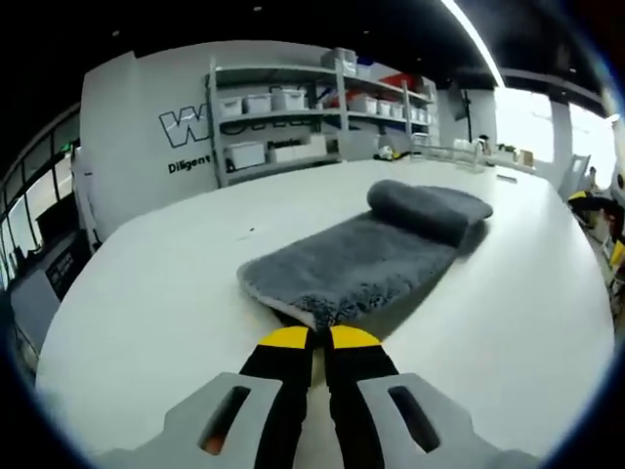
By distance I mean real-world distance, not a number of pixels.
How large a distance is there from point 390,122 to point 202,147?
3272mm

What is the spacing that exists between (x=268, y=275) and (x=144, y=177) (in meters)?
2.516

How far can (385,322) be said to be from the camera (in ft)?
0.501

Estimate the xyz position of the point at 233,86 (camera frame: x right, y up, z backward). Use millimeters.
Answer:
(-1030, 1822, -1945)

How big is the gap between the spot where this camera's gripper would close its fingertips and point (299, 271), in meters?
0.060

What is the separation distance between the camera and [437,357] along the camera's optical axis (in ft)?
0.367

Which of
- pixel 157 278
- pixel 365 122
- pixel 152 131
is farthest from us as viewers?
pixel 365 122

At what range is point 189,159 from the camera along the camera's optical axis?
6.493ft

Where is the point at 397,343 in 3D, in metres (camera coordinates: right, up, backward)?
(0.061, -0.083, -0.132)

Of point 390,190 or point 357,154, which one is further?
point 357,154

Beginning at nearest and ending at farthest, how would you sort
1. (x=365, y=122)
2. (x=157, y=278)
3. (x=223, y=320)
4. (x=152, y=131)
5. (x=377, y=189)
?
(x=223, y=320)
(x=157, y=278)
(x=377, y=189)
(x=152, y=131)
(x=365, y=122)

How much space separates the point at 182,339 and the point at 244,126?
8.653 feet

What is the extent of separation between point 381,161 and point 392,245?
1.026m

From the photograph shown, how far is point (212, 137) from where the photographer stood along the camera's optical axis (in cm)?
204.5

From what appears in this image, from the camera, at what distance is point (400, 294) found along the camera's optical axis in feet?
0.512

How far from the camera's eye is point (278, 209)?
0.456m

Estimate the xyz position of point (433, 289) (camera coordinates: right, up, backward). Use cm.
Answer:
(11.5, -5.5, -17.7)

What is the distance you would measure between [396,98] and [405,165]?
11.542 feet

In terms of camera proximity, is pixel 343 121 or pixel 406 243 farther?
pixel 343 121

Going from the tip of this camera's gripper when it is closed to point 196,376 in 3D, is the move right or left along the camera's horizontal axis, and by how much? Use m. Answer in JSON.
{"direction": "left", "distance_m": 0.090}

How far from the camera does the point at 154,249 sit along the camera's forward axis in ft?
1.082

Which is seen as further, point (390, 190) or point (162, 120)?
point (162, 120)

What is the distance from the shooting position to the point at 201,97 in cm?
178.6

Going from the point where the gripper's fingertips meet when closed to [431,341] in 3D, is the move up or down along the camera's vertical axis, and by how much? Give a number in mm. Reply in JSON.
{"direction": "down", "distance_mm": 32}

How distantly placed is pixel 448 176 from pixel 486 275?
658 millimetres

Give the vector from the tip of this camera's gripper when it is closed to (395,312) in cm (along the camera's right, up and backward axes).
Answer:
(7.1, -1.7, -3.7)

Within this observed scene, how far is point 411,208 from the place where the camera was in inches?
10.81
